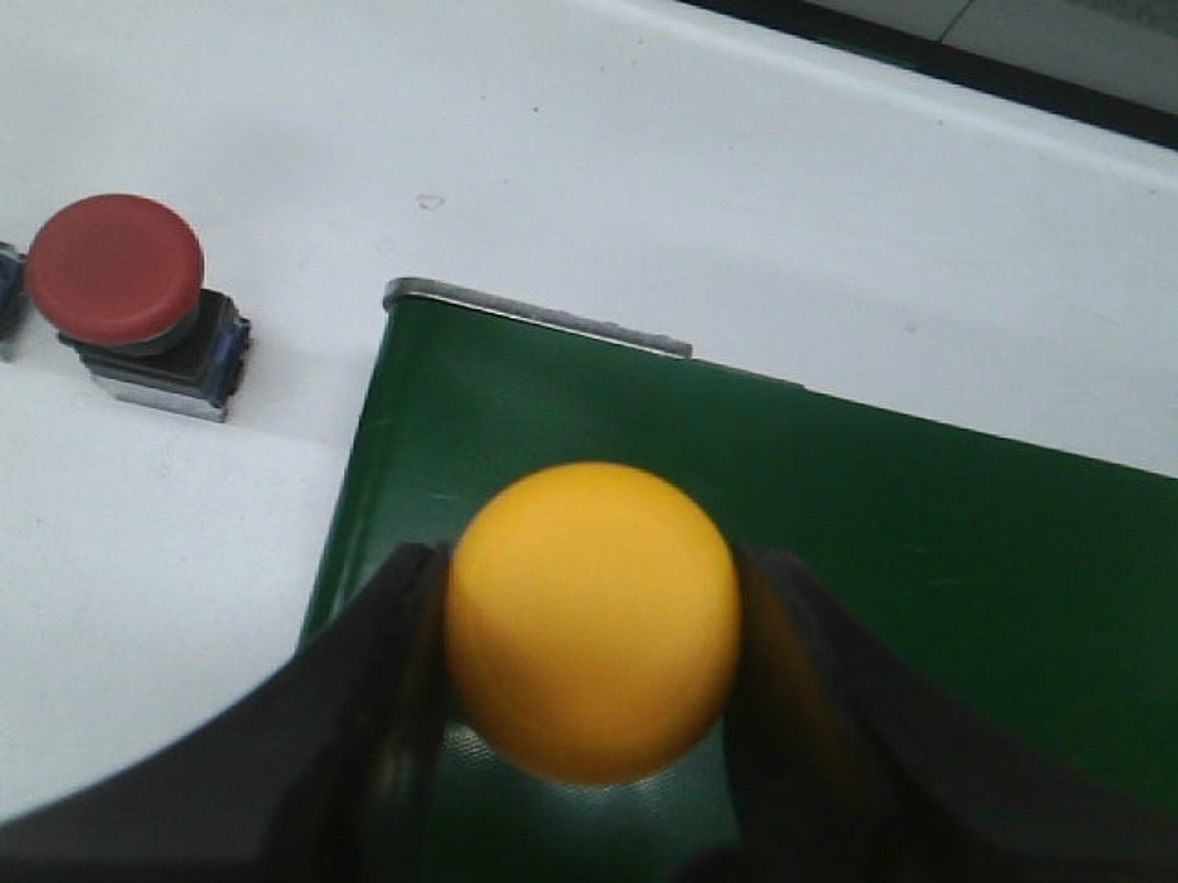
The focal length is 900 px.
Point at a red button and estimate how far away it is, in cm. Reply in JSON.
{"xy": [116, 262], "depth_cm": 21.3}
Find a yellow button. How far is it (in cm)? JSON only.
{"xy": [595, 596], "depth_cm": 11.4}
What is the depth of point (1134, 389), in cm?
34.8
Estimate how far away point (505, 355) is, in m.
0.229
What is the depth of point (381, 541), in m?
0.210
